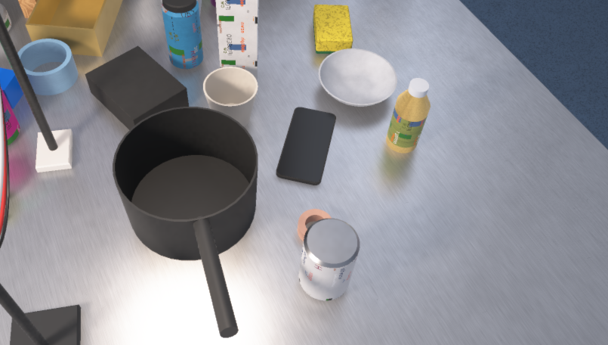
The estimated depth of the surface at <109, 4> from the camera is 110 cm.
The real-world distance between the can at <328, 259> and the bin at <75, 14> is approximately 75 cm.
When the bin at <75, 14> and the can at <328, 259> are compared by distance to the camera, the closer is the can.
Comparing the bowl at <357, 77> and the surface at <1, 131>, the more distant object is the bowl at <357, 77>.
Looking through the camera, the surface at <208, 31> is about 114 cm away.
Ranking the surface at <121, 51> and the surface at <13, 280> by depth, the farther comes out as the surface at <121, 51>.
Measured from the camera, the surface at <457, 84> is 110 cm away.
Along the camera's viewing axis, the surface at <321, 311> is 82 cm out.
